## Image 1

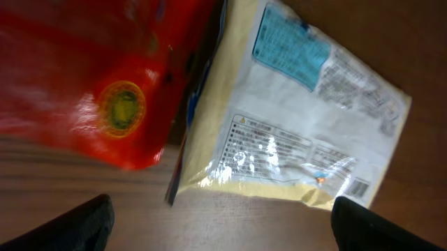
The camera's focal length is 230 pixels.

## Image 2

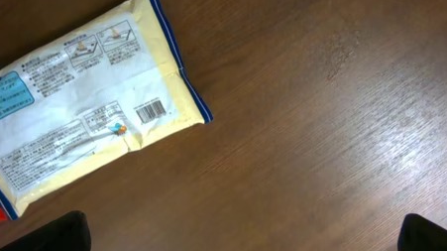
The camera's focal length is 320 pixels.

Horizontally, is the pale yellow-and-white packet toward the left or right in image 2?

left

